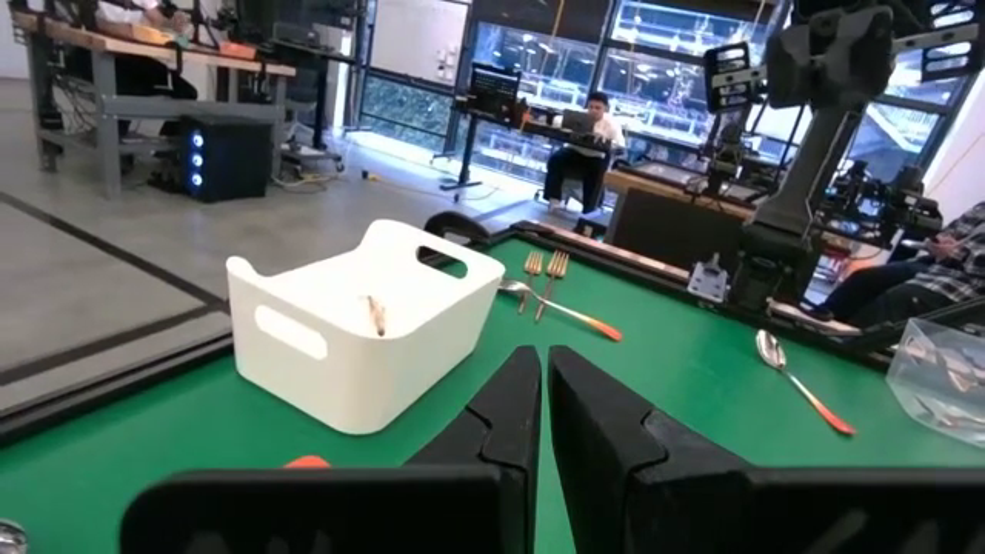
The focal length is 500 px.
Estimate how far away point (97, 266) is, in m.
2.110
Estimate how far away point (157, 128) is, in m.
3.151
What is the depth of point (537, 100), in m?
4.825
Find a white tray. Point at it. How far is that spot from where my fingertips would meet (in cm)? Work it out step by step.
Where the fingertips would meet: at (543, 369), depth ≈ 11.0 cm
White tray: at (362, 331), depth ≈ 28.9 cm
Ahead = object depth − fingertip depth = 28.9 − 11.0 = 17.9 cm
Right of the fingertips ≈ -8.8 cm
Down from the fingertips ≈ 1.0 cm
Straight-line distance = √(ahead² + right² + down²) = √(17.9² + (-8.8)² + 1.0²) = 20.0 cm
